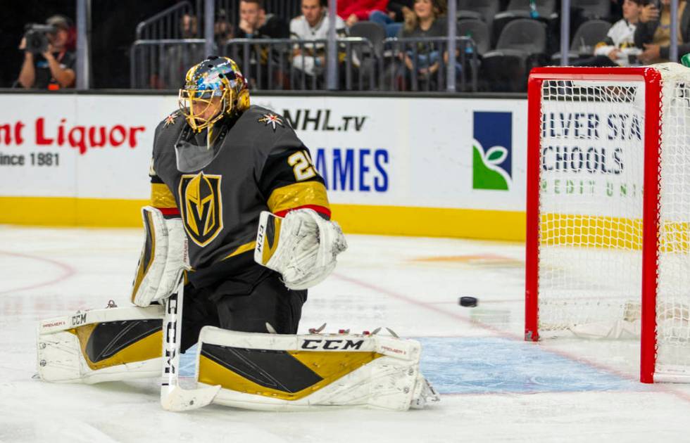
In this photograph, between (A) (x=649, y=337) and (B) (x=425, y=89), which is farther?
(B) (x=425, y=89)

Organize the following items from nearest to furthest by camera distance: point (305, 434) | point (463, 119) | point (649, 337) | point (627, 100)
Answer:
point (305, 434) → point (649, 337) → point (627, 100) → point (463, 119)

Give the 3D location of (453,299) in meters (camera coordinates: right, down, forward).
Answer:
(0.50, 0.36, 10.19)

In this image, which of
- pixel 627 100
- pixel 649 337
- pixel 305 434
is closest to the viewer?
pixel 305 434

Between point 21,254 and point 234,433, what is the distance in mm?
6972

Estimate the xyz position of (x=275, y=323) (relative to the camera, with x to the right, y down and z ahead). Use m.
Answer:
(-0.20, 0.30, 6.46)

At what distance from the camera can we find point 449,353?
26.0 ft

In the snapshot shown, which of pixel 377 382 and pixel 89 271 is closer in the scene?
pixel 377 382

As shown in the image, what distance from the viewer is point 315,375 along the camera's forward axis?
623 cm

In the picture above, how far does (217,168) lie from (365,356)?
697 millimetres

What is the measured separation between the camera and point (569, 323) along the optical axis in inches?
348

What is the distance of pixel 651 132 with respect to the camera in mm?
7073

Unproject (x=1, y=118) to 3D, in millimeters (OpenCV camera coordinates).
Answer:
(-2358, -707, 15254)

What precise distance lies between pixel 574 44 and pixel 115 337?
7.65 meters

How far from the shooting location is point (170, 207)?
680 centimetres

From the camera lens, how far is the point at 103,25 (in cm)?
1576

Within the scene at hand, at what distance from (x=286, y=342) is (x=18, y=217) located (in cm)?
932

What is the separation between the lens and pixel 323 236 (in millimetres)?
6130

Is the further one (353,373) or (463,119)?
(463,119)

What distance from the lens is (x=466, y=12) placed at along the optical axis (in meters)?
14.5

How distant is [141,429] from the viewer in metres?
5.84

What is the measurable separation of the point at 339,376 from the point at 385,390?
5.3 inches

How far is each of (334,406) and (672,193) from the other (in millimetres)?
1968
